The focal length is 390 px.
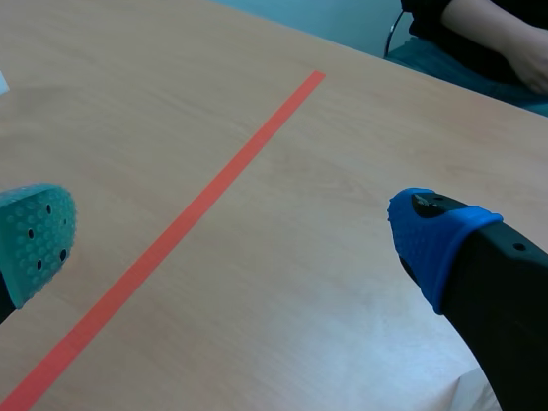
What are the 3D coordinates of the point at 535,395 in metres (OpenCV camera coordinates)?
(0.048, 0.035, 0.071)

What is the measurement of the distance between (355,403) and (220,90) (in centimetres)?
41.2

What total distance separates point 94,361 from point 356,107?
431 millimetres

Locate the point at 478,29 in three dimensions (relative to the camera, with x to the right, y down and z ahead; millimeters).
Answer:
(382, -330, 709)

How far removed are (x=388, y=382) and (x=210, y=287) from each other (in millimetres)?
170

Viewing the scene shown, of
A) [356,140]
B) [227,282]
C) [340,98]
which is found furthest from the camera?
[340,98]

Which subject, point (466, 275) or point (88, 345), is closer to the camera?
point (466, 275)

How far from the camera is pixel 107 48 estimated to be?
22.62 inches

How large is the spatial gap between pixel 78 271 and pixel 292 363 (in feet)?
0.69

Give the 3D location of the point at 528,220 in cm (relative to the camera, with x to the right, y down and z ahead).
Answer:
(28.7, 1.7, 43.5)

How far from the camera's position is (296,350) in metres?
0.33

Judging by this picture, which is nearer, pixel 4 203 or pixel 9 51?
pixel 4 203

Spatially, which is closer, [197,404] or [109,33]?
[197,404]

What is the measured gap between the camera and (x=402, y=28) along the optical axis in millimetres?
1030

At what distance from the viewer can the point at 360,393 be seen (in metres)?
0.31

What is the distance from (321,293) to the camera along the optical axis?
361 millimetres

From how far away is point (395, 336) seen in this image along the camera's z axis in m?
0.34

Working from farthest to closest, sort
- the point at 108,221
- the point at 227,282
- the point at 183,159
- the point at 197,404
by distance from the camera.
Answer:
the point at 183,159
the point at 108,221
the point at 227,282
the point at 197,404

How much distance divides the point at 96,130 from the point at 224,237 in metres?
0.22

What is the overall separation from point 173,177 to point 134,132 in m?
0.09

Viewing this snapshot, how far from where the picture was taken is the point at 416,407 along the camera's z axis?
0.31 meters

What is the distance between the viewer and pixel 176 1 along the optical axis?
0.68m

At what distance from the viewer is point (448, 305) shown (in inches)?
3.85
